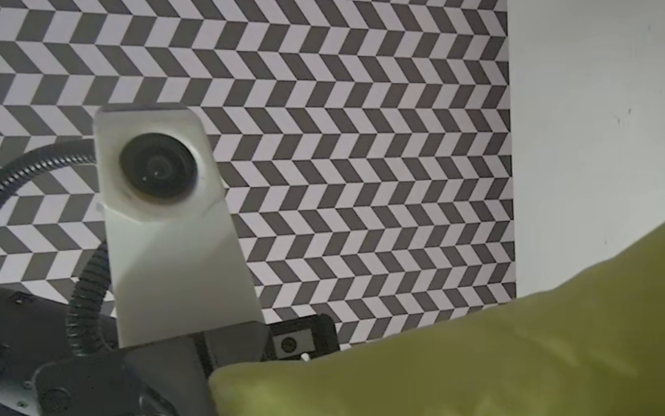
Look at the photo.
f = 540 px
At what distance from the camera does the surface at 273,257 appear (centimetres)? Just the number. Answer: 65.1
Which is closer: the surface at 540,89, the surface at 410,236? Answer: surface at 540,89
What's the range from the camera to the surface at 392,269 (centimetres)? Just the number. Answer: 66.6
